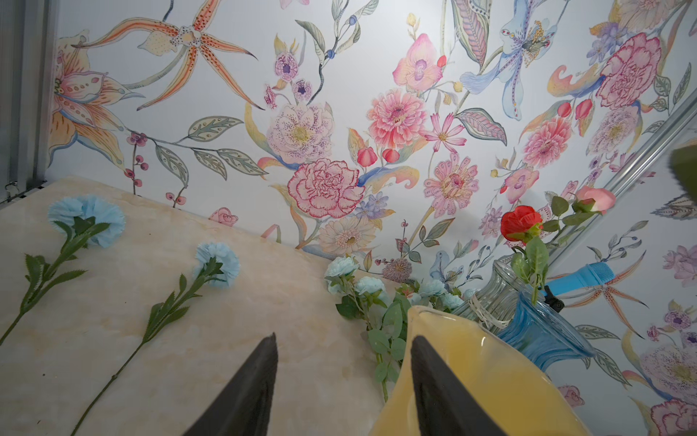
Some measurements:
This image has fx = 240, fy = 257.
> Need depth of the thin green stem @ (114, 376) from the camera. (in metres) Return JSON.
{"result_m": 0.230}
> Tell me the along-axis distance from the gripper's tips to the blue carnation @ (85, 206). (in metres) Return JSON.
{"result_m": 0.208}
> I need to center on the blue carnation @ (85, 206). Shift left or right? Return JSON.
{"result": "left"}
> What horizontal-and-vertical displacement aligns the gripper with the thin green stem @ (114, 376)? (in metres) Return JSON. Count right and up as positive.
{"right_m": -0.217, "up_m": -0.145}
